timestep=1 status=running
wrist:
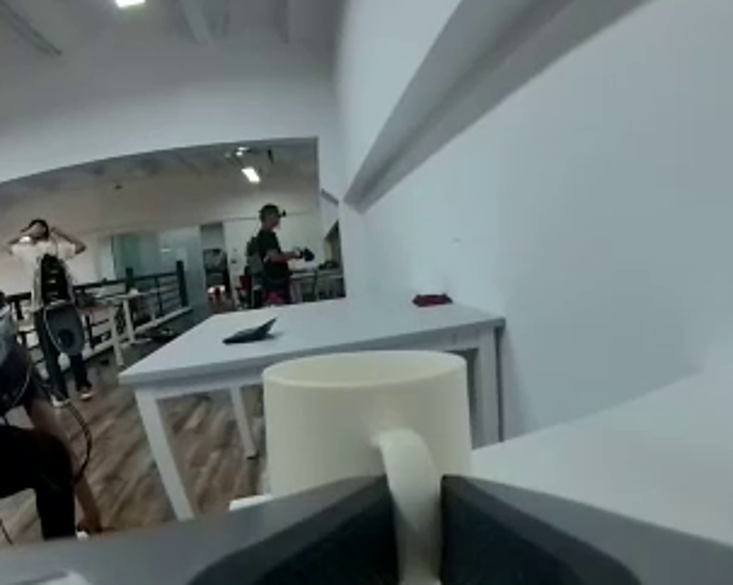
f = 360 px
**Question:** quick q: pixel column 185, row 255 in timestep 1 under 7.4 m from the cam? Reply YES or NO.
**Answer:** YES

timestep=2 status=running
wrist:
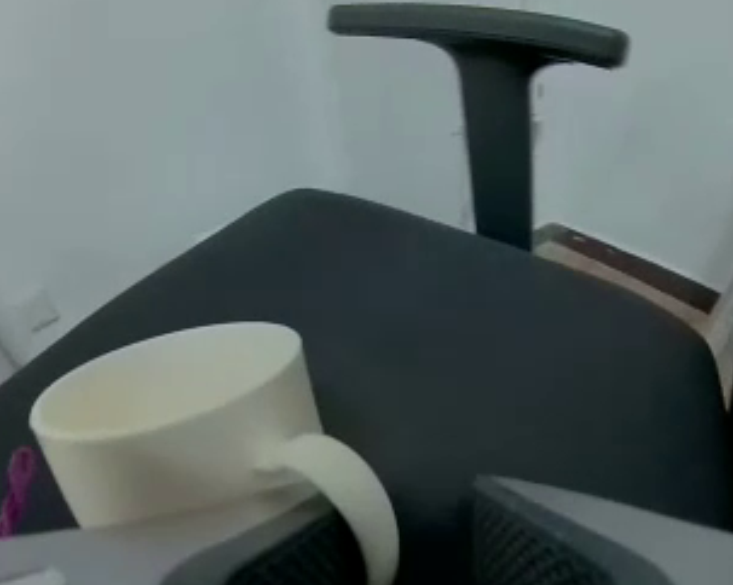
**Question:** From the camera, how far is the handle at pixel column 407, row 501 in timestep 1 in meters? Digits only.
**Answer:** 0.10

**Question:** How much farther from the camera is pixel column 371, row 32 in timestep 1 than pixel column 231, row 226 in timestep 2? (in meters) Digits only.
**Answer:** 1.12

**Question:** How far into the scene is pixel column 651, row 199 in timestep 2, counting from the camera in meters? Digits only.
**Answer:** 0.85

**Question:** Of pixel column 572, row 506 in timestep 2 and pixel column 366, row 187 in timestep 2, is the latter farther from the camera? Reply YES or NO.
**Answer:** YES

